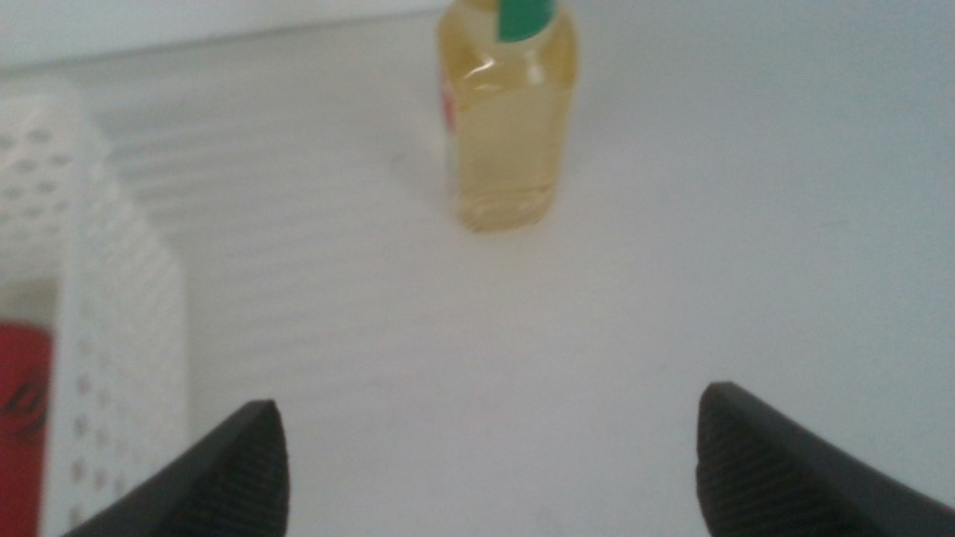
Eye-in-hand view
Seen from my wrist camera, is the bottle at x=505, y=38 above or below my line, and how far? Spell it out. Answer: Six centimetres up
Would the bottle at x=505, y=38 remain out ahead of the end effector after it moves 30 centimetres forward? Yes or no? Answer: No
